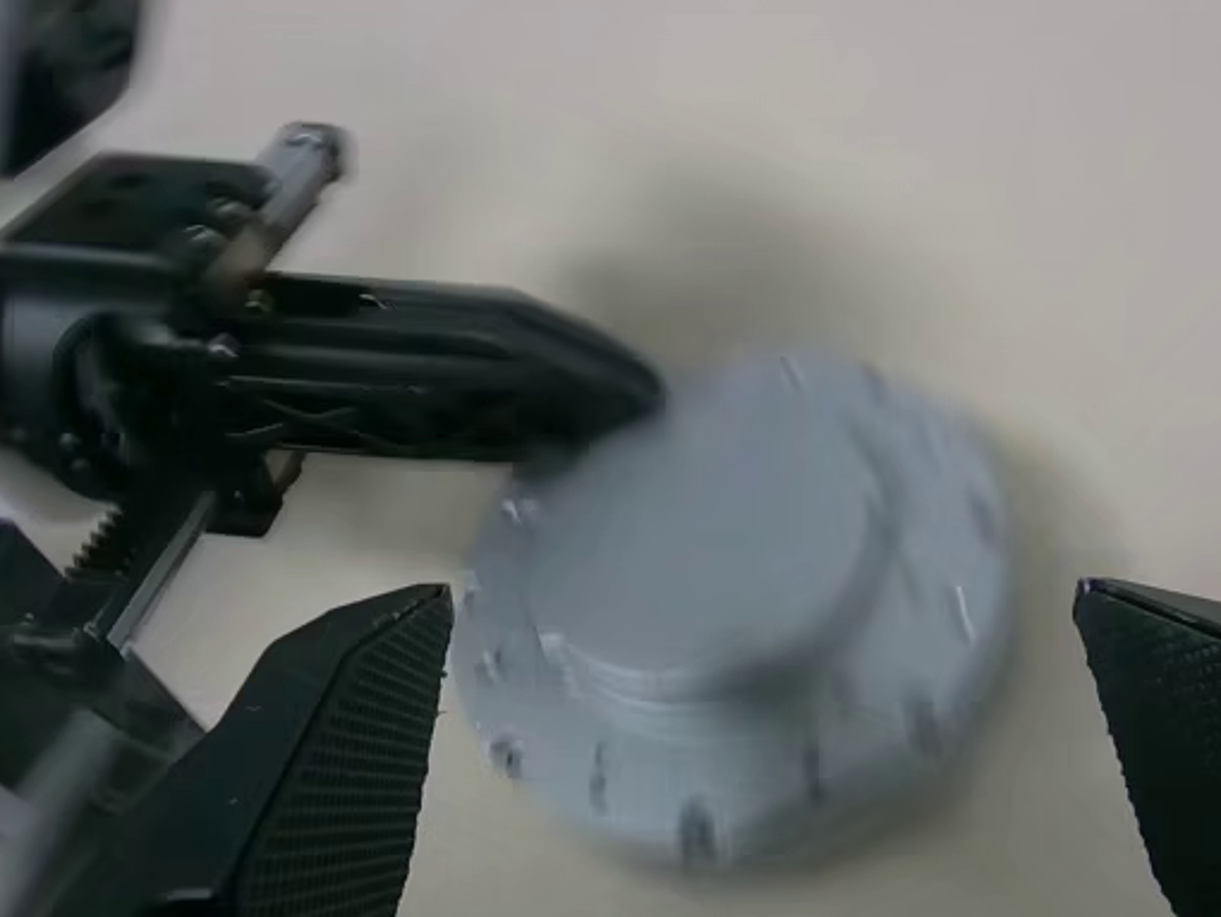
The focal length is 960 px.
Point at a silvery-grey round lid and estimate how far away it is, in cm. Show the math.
Location: (731, 630)
Opposite edges: (493, 761), (991, 473)
Size in the image = sqrt((991 - 493)^2 + (761 - 473)^2) = 575 px
Actual size ≈ 9.1 cm
Distance from the camera = focal length * actual size / size in the image = 960 * 9.1 / 575 = 15.2 cm
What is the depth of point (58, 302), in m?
0.142
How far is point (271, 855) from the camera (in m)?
0.060
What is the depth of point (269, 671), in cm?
7.4
